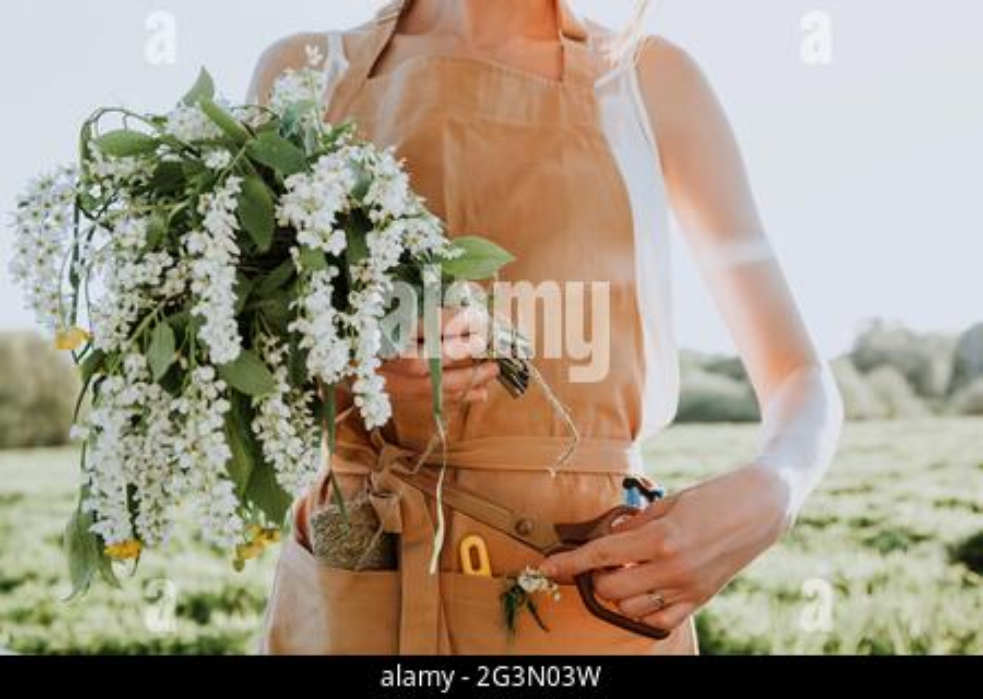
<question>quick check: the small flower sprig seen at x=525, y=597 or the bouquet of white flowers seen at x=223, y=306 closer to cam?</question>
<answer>That would be the bouquet of white flowers.</answer>
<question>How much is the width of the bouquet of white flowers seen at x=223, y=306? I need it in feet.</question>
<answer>1.3 ft or so.</answer>
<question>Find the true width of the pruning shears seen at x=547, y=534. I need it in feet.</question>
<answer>Probably around 0.3 ft.</answer>
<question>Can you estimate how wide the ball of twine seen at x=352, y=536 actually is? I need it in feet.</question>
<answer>It measures about 0.2 ft.</answer>
